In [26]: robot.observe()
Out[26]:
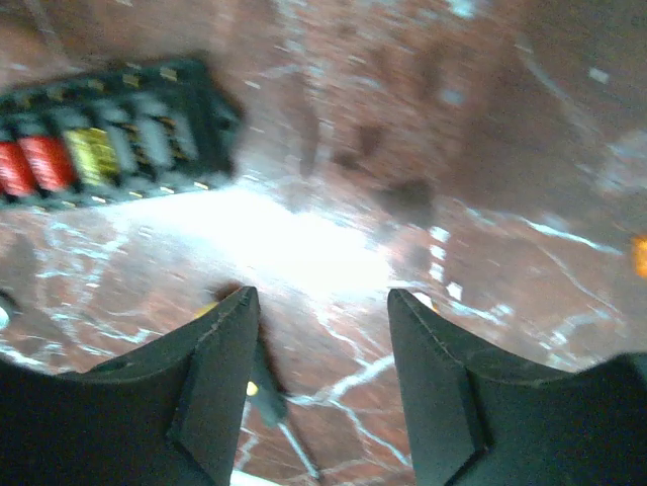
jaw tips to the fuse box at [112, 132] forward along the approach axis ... 42mm
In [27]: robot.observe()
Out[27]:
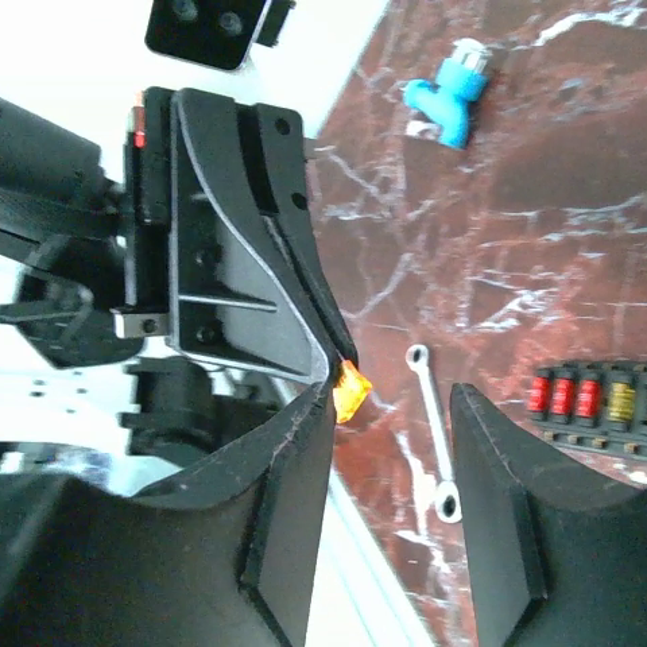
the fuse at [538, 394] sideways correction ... 86mm to the right
